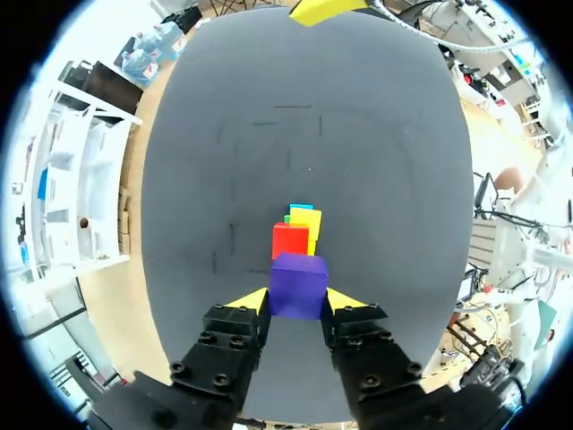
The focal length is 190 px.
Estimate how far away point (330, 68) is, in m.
0.26
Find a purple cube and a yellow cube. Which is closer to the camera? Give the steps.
Purple cube: at (299, 277), depth ≈ 9.5 cm
Yellow cube: at (307, 217), depth ≈ 19.1 cm
Depths: 9.5 < 19.1
Closer: purple cube
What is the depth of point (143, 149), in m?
0.28
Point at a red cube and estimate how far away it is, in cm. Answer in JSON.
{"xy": [289, 236], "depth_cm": 17.3}
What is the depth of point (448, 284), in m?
0.27
